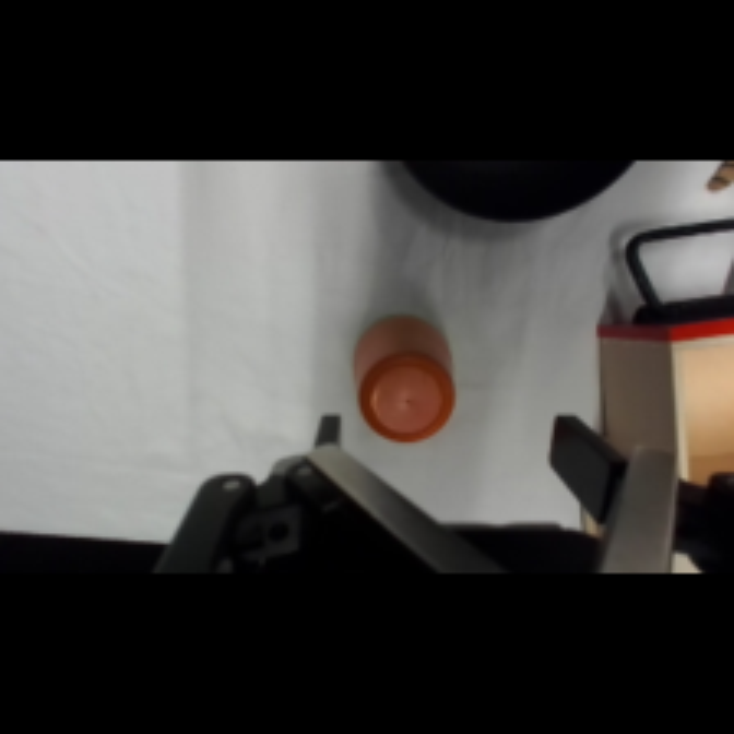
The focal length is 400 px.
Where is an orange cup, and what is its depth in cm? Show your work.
Pixel: (404, 365)
Edges: (358, 380), (450, 380)
Size in pixels = 450 − 358 = 92 px
True size ≈ 5.9 cm
Distance from the camera = focal length × true size ÷ size in pixels = 400 × 5.9 ÷ 92 = 25.7 cm
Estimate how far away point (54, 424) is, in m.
0.36
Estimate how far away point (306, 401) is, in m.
0.35
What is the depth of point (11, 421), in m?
0.36
